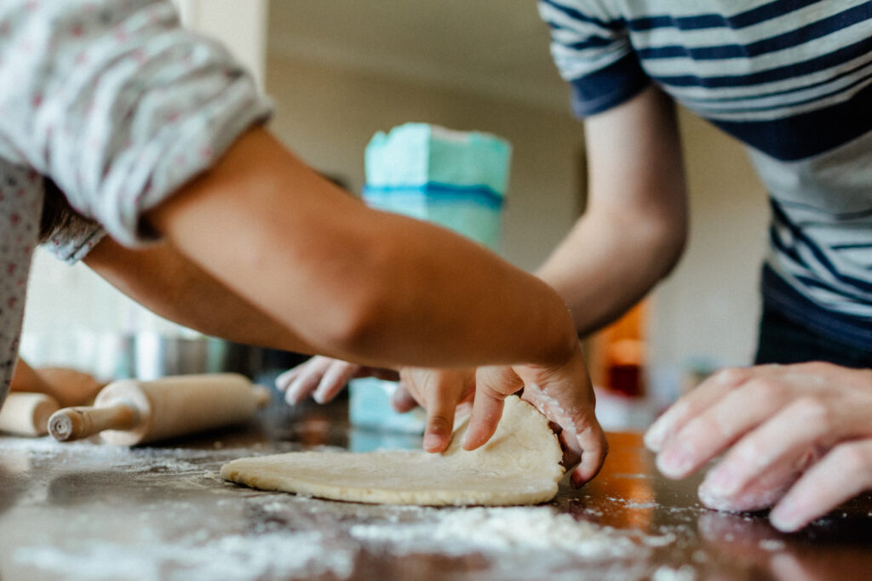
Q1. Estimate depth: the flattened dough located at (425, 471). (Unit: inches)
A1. The flattened dough located at (425, 471) sits about 31.3 inches away.

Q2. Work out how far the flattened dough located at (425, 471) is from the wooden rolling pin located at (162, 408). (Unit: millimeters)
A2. Estimated: 247 millimeters.

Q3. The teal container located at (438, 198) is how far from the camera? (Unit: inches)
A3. I'd say 46.4 inches.

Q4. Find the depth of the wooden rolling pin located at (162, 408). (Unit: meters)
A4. 0.915 meters, roughly.

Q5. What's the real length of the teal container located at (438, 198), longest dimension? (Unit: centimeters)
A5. Maybe 32.4 centimeters.

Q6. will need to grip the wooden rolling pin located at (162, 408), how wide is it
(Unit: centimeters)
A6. roughly 4.9 centimeters

